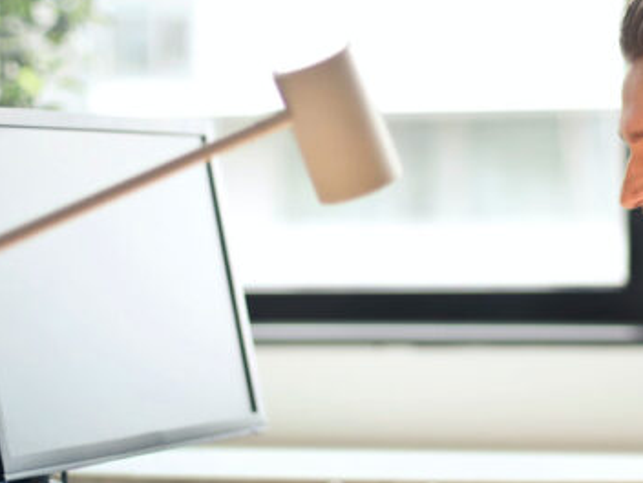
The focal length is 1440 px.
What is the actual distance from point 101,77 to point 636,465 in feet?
4.49

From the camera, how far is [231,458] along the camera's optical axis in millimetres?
2596

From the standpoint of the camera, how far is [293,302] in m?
2.92

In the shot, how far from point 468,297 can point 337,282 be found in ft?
0.92

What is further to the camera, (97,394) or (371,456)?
(371,456)

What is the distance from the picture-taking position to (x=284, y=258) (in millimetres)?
2967

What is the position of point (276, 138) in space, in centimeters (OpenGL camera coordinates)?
(-9, 21, -293)

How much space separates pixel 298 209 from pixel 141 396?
1420 millimetres

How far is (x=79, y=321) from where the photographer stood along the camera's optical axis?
1.50 metres

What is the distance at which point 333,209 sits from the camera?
2973 mm

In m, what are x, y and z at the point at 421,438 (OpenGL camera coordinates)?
(0.19, -0.37, -2.72)

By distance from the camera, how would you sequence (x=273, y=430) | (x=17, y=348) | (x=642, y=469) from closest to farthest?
(x=17, y=348) < (x=642, y=469) < (x=273, y=430)

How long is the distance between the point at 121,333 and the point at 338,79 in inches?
22.1

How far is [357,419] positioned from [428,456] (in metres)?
0.21

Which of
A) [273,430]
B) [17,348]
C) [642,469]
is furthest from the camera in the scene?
[273,430]

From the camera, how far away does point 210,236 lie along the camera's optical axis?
1.71 metres

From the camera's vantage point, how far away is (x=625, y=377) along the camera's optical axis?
2623mm

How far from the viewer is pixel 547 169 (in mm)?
2834

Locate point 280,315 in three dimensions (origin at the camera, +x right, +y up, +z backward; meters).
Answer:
(-0.08, -0.15, -2.92)

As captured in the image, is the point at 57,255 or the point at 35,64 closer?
the point at 57,255

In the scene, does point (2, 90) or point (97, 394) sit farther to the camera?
point (2, 90)

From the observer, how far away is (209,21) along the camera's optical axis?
298cm

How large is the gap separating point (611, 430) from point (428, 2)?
3.03 ft
